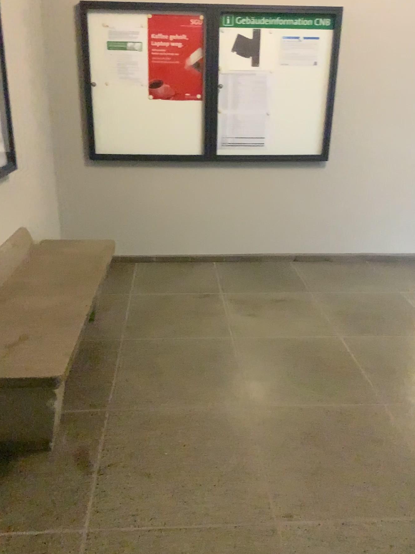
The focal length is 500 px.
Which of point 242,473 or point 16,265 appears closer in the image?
point 242,473

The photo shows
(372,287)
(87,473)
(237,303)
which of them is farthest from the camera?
(372,287)

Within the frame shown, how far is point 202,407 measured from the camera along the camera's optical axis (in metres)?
2.45

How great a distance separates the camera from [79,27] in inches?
143

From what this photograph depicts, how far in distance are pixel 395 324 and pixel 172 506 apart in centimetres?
204

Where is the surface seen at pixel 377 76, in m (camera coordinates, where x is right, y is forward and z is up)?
(1.34, 3.93, 1.57)

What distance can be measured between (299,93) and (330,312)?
1.76m

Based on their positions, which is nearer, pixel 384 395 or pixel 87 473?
pixel 87 473

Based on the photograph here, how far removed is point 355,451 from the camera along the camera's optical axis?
216cm

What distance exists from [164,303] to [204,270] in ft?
2.36

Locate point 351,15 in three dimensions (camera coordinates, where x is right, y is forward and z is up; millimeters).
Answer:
(1086, 3757, 1974)

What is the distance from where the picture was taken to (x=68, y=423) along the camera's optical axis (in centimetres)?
229

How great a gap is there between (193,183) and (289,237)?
0.98 metres

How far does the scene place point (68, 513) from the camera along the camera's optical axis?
1824 mm

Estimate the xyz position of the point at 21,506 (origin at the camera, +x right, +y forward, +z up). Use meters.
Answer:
(-0.69, 1.86, -0.85)

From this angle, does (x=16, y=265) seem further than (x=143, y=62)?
No

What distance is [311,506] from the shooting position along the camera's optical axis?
188 cm

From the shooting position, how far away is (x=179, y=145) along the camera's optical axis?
4.03 metres

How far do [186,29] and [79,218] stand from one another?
5.59 feet

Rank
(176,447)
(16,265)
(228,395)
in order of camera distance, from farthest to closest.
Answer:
1. (16,265)
2. (228,395)
3. (176,447)

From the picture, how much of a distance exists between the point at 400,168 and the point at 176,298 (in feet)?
7.21

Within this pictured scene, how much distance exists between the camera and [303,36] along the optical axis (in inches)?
149

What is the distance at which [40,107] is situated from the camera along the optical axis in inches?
138
